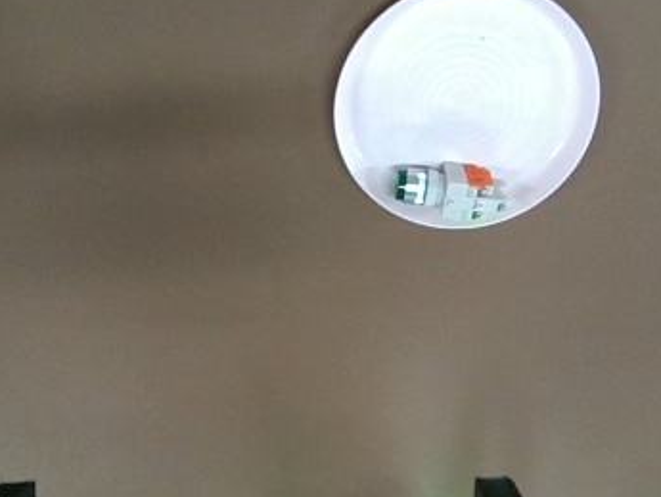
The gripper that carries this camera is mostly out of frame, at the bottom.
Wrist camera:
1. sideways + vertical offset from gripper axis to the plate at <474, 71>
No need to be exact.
Right 5in, then up 5in.
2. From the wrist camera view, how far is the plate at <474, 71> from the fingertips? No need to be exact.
~16in.
